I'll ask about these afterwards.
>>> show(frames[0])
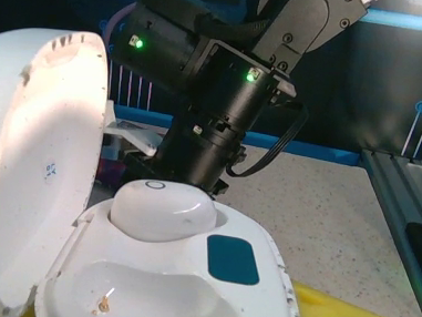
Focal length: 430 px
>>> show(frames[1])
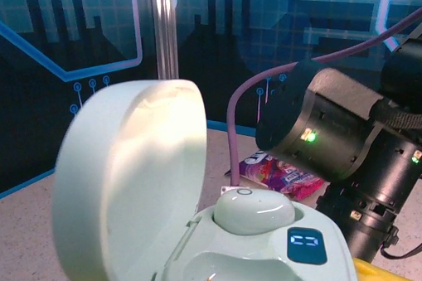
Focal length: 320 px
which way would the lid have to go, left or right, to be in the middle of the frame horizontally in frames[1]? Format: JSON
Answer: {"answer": "right"}
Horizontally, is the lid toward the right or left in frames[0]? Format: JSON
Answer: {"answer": "left"}
